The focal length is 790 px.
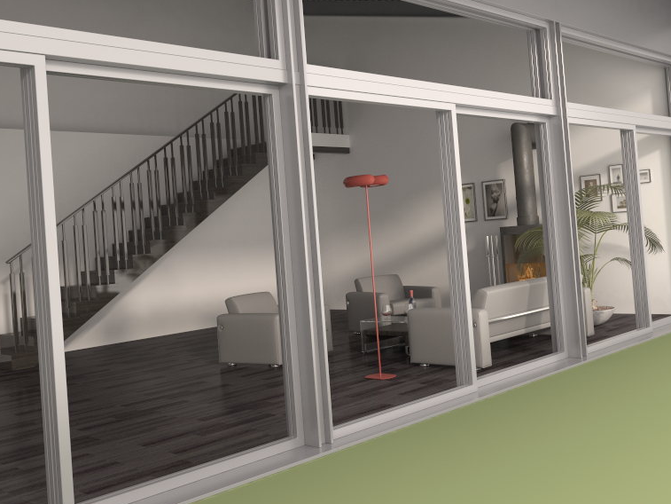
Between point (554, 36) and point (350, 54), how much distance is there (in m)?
6.64

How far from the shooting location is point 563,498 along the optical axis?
3.62 metres

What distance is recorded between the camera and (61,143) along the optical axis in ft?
35.6

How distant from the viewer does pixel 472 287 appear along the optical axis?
465 inches

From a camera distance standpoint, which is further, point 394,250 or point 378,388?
point 394,250

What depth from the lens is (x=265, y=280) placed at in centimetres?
1329

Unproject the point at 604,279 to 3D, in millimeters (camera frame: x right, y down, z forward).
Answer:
(3557, 368, 10303)

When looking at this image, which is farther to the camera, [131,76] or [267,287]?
[267,287]

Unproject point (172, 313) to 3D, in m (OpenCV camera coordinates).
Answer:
(-2.46, 0.93, 11.99)

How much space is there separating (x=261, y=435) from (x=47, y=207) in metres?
2.29

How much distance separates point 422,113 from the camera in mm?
12255

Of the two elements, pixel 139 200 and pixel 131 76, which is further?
pixel 139 200

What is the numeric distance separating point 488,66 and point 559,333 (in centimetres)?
543

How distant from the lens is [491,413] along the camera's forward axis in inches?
211

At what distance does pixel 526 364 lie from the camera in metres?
6.65

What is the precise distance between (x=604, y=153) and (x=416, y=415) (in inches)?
242

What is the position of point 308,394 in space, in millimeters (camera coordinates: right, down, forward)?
(-165, 858, 4796)

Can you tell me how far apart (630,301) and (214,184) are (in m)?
6.12

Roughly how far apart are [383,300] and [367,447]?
4.92 metres

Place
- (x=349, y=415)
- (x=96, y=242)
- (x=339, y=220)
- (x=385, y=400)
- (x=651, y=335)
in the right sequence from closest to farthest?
(x=349, y=415), (x=385, y=400), (x=651, y=335), (x=96, y=242), (x=339, y=220)

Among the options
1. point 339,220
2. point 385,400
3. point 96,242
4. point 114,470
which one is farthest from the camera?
point 339,220

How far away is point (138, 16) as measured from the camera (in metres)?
12.9

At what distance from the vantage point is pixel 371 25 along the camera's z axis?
507 inches
